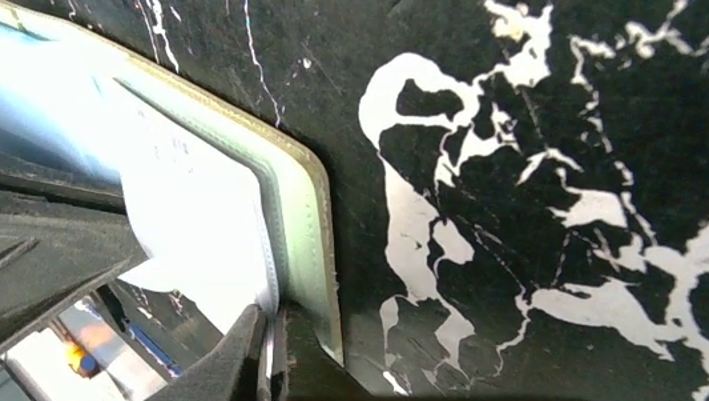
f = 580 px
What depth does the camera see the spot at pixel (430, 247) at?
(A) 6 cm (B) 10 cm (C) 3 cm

(B)

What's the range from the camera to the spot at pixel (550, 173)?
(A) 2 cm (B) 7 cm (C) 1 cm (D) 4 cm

(B)

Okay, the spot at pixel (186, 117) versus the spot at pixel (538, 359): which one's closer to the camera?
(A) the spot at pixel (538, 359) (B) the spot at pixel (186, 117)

(A)

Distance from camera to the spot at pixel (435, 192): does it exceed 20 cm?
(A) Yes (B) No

(B)

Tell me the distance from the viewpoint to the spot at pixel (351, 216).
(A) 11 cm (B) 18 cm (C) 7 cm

(A)

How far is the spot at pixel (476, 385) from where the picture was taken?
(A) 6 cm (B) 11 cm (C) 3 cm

(B)

